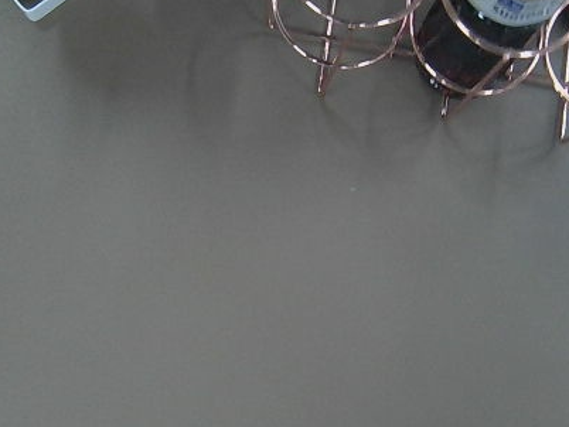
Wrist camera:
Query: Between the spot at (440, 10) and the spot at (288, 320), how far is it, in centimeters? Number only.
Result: 21.7
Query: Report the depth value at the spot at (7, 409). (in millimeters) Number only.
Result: 420
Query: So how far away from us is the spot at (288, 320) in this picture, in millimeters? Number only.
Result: 431
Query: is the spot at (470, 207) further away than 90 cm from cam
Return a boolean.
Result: false
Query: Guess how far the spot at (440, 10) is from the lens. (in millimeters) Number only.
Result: 404
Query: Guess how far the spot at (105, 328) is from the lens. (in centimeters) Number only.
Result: 42.9
